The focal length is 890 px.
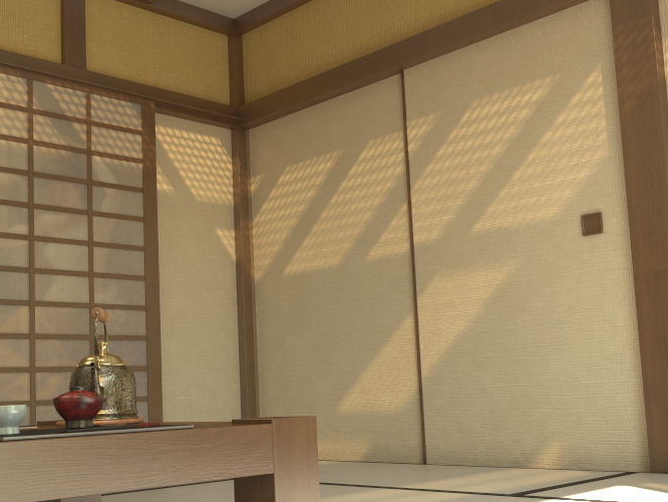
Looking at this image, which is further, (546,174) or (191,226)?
(191,226)

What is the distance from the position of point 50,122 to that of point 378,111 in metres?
1.90

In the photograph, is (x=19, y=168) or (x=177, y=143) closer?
(x=19, y=168)

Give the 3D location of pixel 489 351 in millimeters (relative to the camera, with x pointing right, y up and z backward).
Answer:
(802, -522, -4648)

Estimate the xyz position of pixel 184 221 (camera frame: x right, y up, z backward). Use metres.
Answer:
(-0.97, 0.19, -5.71)

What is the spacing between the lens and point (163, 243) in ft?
18.3

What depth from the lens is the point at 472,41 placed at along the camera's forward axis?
4.86 meters

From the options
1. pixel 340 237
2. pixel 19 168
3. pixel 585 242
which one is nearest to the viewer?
pixel 585 242

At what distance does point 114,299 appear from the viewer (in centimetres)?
512

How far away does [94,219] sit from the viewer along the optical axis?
510 cm

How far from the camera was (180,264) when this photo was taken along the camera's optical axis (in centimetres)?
563

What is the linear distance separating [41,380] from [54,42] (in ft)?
6.53

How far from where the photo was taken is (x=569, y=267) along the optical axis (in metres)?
4.39

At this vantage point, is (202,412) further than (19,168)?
Yes

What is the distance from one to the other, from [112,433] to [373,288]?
12.2ft

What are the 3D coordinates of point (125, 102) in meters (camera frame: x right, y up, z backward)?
(-1.27, 0.90, -5.39)

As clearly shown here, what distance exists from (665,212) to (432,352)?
4.78 feet

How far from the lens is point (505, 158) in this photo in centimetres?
469

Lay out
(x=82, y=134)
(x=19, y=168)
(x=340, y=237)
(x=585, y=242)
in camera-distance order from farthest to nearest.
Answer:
(x=340, y=237), (x=82, y=134), (x=19, y=168), (x=585, y=242)

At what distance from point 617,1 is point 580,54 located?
11.8 inches

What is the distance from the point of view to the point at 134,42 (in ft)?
18.5

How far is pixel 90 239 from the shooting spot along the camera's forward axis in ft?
16.6

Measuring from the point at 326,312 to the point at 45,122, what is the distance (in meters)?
2.01
